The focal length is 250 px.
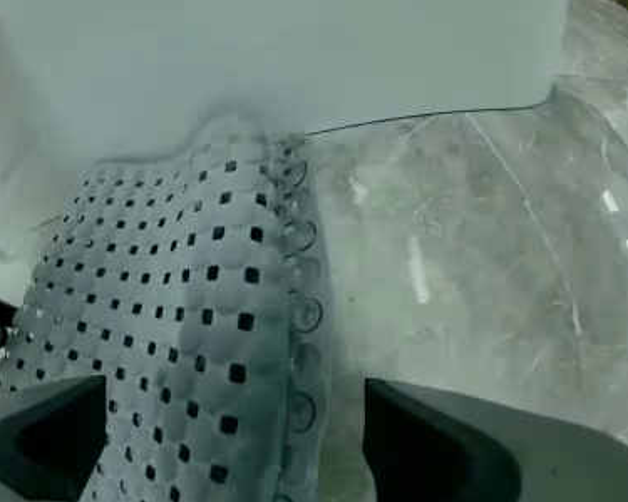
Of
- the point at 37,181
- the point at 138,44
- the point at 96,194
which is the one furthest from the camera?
the point at 37,181

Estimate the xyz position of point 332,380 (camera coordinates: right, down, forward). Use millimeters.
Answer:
(14, 78, 147)

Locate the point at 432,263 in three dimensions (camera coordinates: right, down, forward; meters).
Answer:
(0.079, 0.008, 0.171)

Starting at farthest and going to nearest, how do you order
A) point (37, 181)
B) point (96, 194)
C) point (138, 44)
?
point (37, 181)
point (96, 194)
point (138, 44)

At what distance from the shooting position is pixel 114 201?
208 mm

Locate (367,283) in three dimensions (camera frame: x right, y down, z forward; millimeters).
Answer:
(36, 21, 172)

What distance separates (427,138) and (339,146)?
8.0 cm

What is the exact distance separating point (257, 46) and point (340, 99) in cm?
8.6

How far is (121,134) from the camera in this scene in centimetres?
21.8

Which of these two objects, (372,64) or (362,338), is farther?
(372,64)

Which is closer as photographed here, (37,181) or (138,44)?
(138,44)

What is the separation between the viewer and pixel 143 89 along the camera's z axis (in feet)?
0.586

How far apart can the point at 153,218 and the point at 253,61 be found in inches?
6.54

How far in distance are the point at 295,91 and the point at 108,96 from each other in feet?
0.615

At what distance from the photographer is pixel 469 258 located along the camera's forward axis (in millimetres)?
167

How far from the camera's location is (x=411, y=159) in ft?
0.694

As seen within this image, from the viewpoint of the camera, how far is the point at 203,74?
0.179 m

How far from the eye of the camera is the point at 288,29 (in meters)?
0.157

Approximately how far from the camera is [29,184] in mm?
254

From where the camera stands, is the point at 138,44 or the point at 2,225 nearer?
the point at 138,44

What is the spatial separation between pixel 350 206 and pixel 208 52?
0.171 meters

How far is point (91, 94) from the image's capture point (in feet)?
0.546

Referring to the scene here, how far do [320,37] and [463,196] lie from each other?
157 mm
